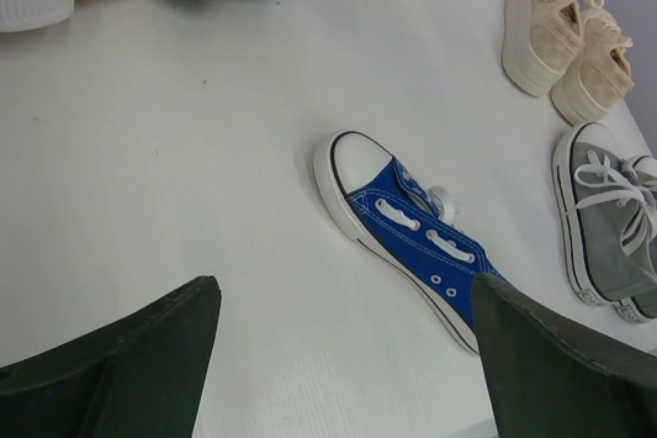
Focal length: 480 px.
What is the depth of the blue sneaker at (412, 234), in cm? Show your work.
Physical size ≈ 7.8 cm
Edge pixels: (387, 262), (449, 197)
Size in the image = √((449 − 387)² + (262 − 197)²) = 90 px
Distance from the camera = focal length × physical size ÷ size in the image = 480 × 7.8 ÷ 90 = 41.6 cm
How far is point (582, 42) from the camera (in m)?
0.611
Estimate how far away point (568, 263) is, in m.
0.552
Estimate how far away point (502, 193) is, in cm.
55.3
